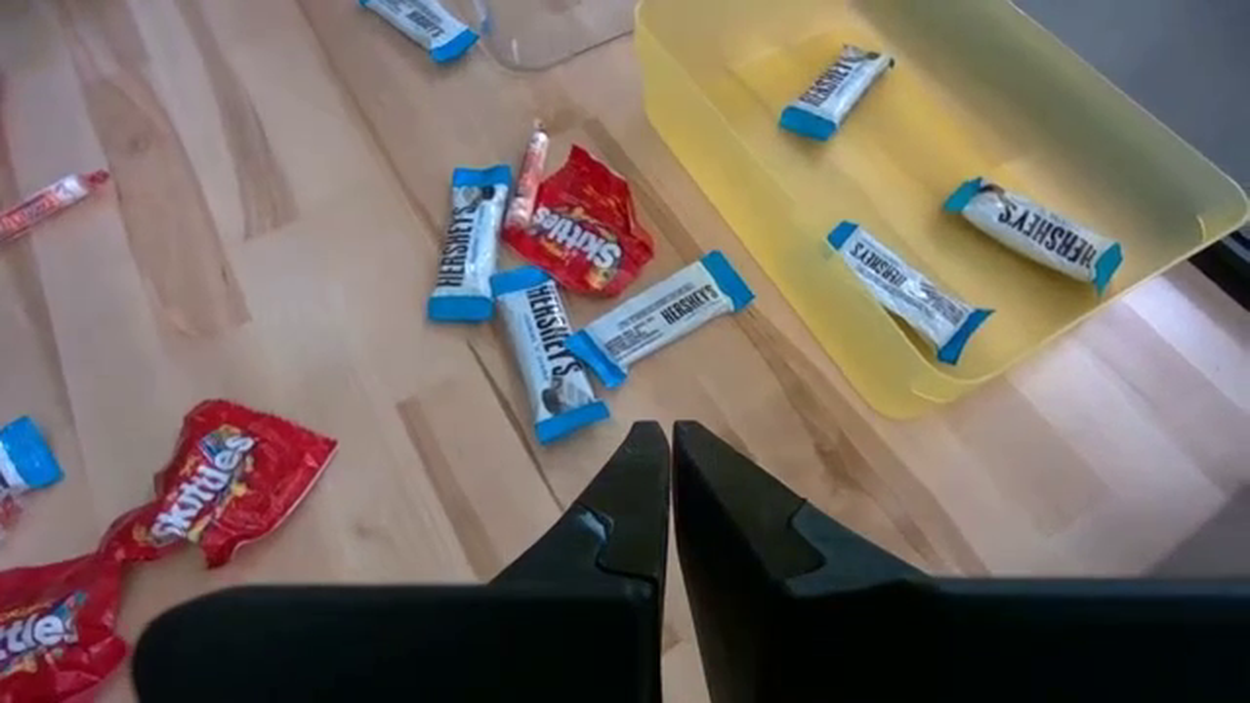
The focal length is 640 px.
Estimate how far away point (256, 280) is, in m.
0.328
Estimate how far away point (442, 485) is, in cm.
28.4
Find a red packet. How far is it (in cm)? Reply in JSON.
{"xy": [583, 241], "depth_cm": 33.2}
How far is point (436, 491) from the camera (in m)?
0.282
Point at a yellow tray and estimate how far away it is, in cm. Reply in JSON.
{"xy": [991, 108], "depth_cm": 38.1}
